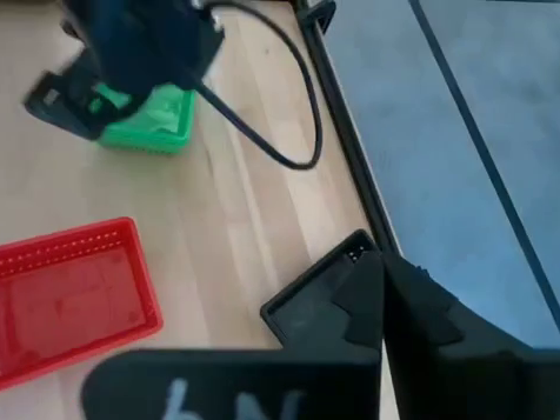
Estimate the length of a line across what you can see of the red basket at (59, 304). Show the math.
Real size ≈ 11.7 cm
Edges: (25, 240), (62, 367)
Size in the image = √((62 − 25)² + (367 − 240)²) = 132 px
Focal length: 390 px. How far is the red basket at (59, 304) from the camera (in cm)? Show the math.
Distance = focal length × real size ÷ size in the image = 390 × 11.7 ÷ 132 = 34.6 cm
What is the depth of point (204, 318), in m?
0.425
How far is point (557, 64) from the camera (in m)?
2.412
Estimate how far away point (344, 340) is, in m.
0.061
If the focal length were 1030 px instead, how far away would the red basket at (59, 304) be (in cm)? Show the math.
Distance = focal length × real size ÷ size in the image = 1030 × 11.7 ÷ 132 = 91.3 cm
